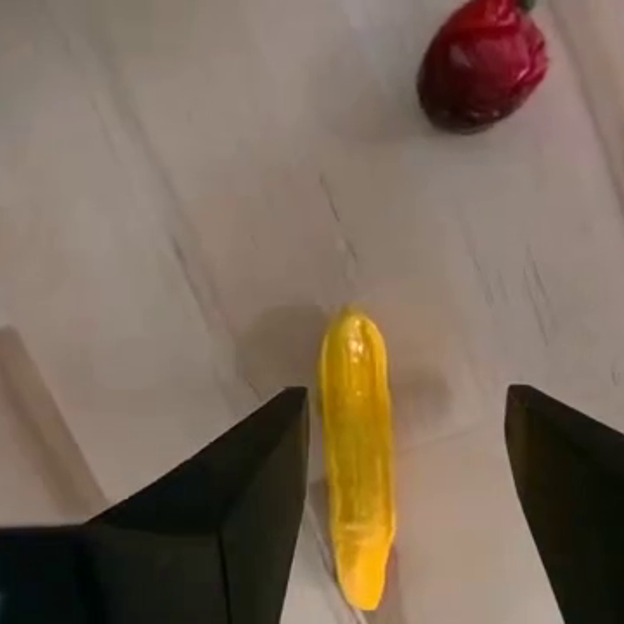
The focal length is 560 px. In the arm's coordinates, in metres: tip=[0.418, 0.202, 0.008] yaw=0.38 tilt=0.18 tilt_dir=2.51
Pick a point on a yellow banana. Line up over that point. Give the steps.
Yellow banana: at (357, 455)
Where the gripper would land: (415, 389)
Error right in the image ≈ -0.012 m
Error up in the image ≈ -0.010 m
Image right, in the arm's axes = (cos(yaw), sin(yaw)) = (cos(0.38), sin(0.38)) = (0.929, 0.371)
Image up, in the arm's axes = (-sin(yaw), cos(yaw)) = (-0.371, 0.929)
Move = error right × image right + error up × image up = -0.012 × (0.929, 0.371) + (-0.010) × (-0.371, 0.929) = (-0.007, -0.014) m
Goal = tip + move = (0.418, 0.202) + (-0.007, -0.014) = (0.411, 0.188) m
Length of the move = √((-0.007)² + (-0.014)²) = 0.016 m
Lined up before the move (within 0.02 m)? 0.016 < 0.02, so yes
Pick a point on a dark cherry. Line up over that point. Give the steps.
Dark cherry: at (482, 65)
Where the gripper would land: (415, 389)
Error right in the image ≈ 0.010 m
Error up in the image ≈ 0.062 m
Image right, in the arm's axes = (cos(yaw), sin(yaw)) = (cos(0.38), sin(0.38)) = (0.929, 0.371)
Image up, in the arm's axes = (-sin(yaw), cos(yaw)) = (-0.371, 0.929)
Move = error right × image right + error up × image up = 0.010 × (0.929, 0.371) + 0.062 × (-0.371, 0.929) = (-0.014, 0.061) m
Goal = tip + move = (0.418, 0.202) + (-0.014, 0.061) = (0.404, 0.263) m
Length of the move = √((-0.014)² + 0.061²) = 0.063 m
Lined up before the move (within 0.02 m)? 0.063 ≥ 0.02, so no
